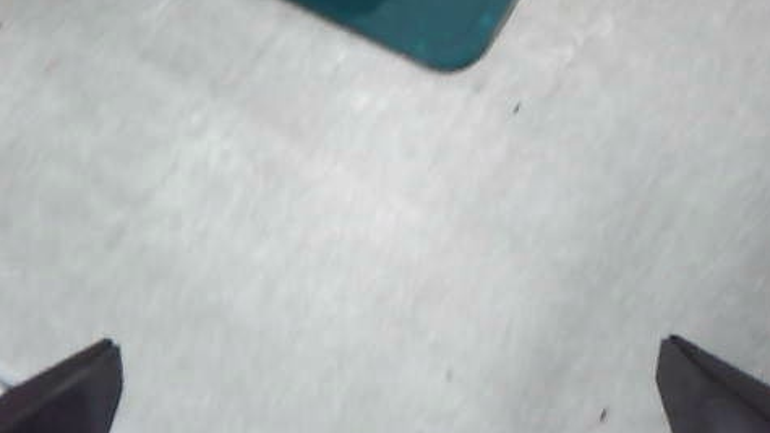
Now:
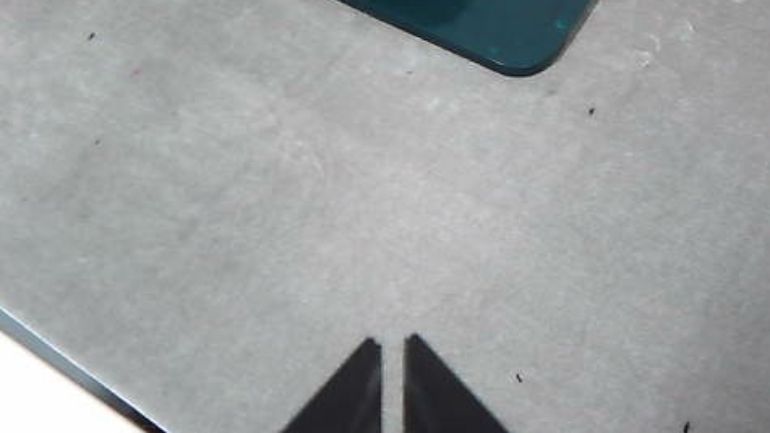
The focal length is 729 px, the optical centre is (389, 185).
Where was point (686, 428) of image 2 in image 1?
[603, 416]
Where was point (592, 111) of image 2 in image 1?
[517, 108]
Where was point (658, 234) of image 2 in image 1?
[579, 231]
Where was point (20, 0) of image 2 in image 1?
out of view
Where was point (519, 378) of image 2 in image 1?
[449, 376]
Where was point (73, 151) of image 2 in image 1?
out of view
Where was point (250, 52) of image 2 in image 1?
[171, 46]
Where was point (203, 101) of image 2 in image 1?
[124, 99]
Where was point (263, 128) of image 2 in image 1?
[189, 128]
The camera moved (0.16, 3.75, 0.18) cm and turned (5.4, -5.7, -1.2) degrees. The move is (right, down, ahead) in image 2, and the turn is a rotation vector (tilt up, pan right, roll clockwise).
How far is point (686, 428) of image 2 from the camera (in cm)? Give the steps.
Match in image 1: (603, 416)
Lens distortion: small
Without the rotation = (603, 416) rotated by (-5.4, 5.7, 1.2) degrees = (688, 510)
Shift in y = 510 - 428 = 82 px
Pixels from centre = 510 - 185 = 325 px
Depth = (focal length * move down - pixels from centre * move ahead) / shift = (729 * 3.75 - 325 * 0.18) / 82 = (2733.75 - 58.5) / 82 = 2675.25 / 82 = 32.6 cm
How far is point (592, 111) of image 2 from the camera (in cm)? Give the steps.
Match in image 1: (517, 108)
Lens distortion: small
Without the rotation = (517, 108) rotated by (-5.4, 5.7, 1.2) degrees = (593, 180)
Shift in y = 180 - 111 = 69 px
Pixels from centre = 180 - 185 = -5 px
Depth = (focal length * move down - pixels from centre * move ahead) / shift = (729 * 3.75 - (-5) * 0.18) / 69 = (2733.75 - (-0.9)) / 69 = 2734.65 / 69 = 39.6 cm
